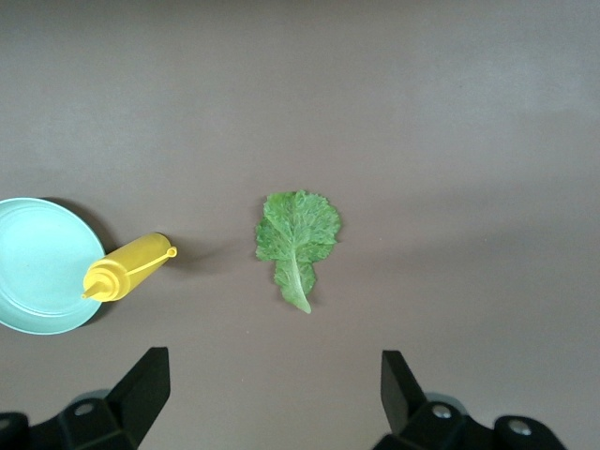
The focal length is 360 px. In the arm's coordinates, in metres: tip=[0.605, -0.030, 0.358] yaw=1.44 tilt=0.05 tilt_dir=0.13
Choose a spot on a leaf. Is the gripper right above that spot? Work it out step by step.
Leaf: pixel (298, 225)
Where the gripper would land: (288, 228)
Error right in the image ≈ 0.014 m
Error up in the image ≈ 0.003 m
Image right, in the arm's axes = (cos(yaw), sin(yaw)) = (cos(1.44), sin(1.44)) = (0.130, 0.991)
Image up, in the arm's axes = (-sin(yaw), cos(yaw)) = (-0.991, 0.130)
Move = error right × image right + error up × image up = 0.014 × (0.130, 0.991) + 0.003 × (-0.991, 0.130) = (-0.001, 0.014) m
Goal = tip + move = (0.605, -0.030) + (-0.001, 0.014) = (0.604, -0.016) m
Distance to move = √((-0.001)² + 0.014²) = 0.014 m
Lined up (within 0.02 m)? 0.014 < 0.02, so yes
